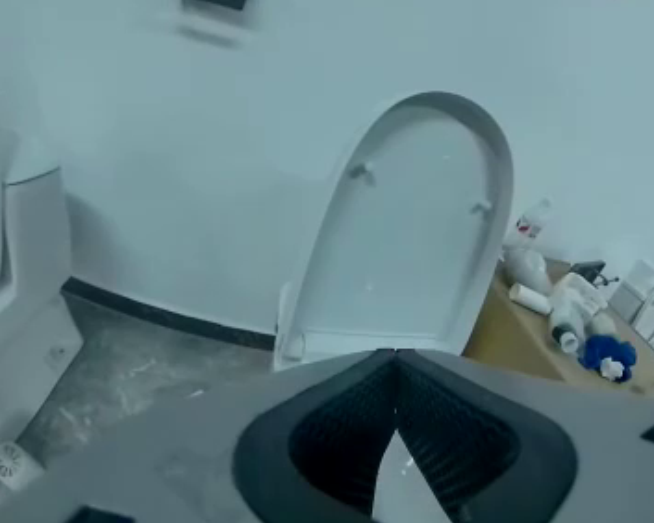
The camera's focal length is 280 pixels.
Along the viewing direction, how far away is the lid at (410, 223) in centimeters? Digits only.

47.6

What's the distance between the lid at (410, 223) and the point at (627, 51) in centimeters? Digits only.

92.2

State how much farther from the camera the point at (315, 191) is than the point at (347, 154). Report lengths in centimeters. Digits only.

32.1

Now find how far the point at (208, 197) is from the point at (517, 203). Report lengths in centimeters. Digits only.

88.7

For this photo, is the point at (517, 203) or the point at (434, 54) closer to the camera?

point at (434, 54)

